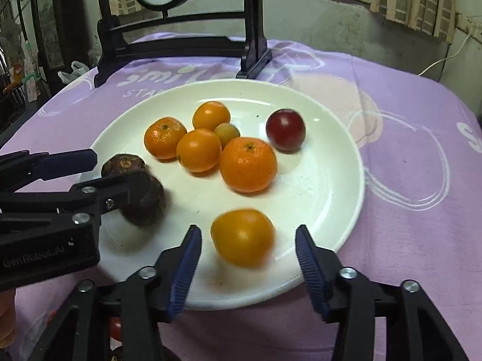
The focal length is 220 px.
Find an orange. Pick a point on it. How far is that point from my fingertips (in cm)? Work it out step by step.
Where the fingertips would meet: at (250, 235), depth ≈ 12.9 cm
Orange: at (248, 166), depth ≈ 16.1 cm
Forward = object depth − fingertip depth = 16.1 − 12.9 = 3.2 cm
Right of the fingertips ≈ -0.1 cm
Down from the fingertips ≈ -4.2 cm
Total distance = √(forward² + right² + down²) = √(3.2² + (-0.1)² + (-4.2)²) = 5.3 cm
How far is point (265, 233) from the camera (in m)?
0.12
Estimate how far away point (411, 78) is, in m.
0.33
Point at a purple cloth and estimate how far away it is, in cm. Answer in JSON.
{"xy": [438, 221], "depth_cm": 14.9}
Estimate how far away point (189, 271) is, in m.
0.09
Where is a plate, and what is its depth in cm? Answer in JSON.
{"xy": [317, 187], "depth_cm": 18.4}
